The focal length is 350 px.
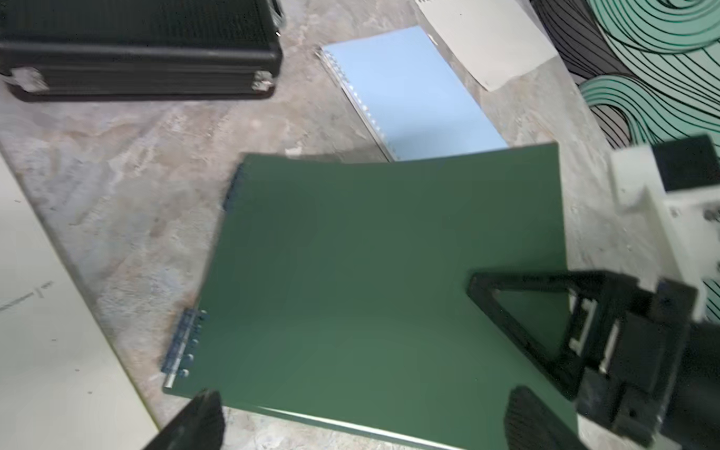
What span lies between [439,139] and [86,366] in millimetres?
387

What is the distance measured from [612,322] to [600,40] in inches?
25.59

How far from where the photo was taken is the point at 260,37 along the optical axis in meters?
0.308

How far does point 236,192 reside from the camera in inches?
12.45

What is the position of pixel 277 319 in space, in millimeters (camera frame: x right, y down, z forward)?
(-59, 62, 259)

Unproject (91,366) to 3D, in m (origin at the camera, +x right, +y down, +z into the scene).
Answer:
(-0.176, 0.086, 0.241)

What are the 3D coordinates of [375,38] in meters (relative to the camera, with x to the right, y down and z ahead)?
(0.021, -0.233, 0.455)

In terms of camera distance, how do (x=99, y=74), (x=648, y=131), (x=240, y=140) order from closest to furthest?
1. (x=99, y=74)
2. (x=240, y=140)
3. (x=648, y=131)

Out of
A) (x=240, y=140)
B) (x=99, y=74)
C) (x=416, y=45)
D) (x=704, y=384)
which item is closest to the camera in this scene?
(x=704, y=384)

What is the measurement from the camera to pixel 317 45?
1.364 feet

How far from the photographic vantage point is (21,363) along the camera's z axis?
0.751 feet

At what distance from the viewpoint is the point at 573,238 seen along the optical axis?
46.7 cm

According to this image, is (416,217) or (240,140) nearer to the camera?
(416,217)

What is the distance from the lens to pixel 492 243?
240 millimetres

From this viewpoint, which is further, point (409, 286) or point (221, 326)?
point (221, 326)

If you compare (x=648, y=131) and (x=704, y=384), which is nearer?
(x=704, y=384)

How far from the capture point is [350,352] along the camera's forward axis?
9.34 inches

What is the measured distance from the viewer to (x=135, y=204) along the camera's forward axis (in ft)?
0.933

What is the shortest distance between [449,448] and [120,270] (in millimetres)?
249

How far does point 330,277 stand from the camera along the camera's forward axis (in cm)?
26.1

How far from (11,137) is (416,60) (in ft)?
1.398

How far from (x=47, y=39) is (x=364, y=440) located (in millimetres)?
359

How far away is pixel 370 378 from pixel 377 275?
0.062m
